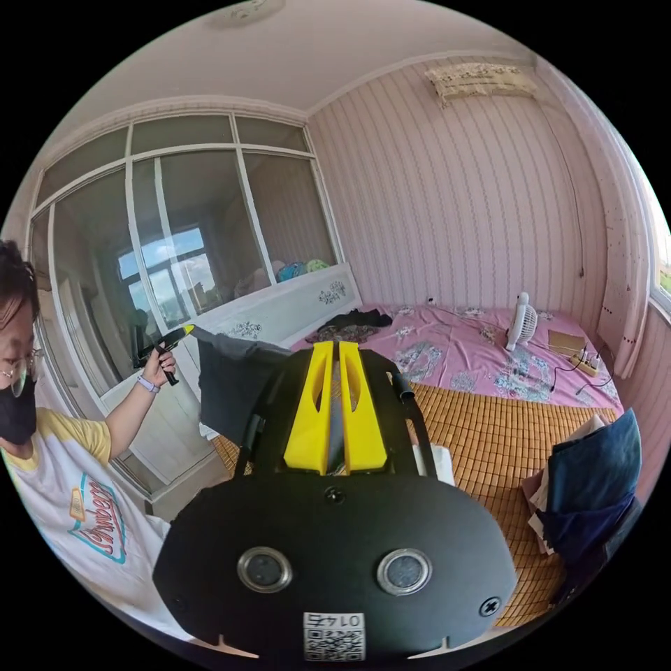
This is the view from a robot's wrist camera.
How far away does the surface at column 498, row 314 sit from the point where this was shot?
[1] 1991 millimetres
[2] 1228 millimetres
2

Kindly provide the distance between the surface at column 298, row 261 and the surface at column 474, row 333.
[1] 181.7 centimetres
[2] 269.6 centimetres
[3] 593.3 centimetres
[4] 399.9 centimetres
1

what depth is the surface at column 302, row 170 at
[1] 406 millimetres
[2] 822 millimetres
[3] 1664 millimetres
3

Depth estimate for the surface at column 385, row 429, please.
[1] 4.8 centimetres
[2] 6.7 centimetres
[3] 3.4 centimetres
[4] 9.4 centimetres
2

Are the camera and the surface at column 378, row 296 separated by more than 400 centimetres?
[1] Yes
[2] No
2

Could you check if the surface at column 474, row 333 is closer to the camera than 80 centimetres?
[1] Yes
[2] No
2

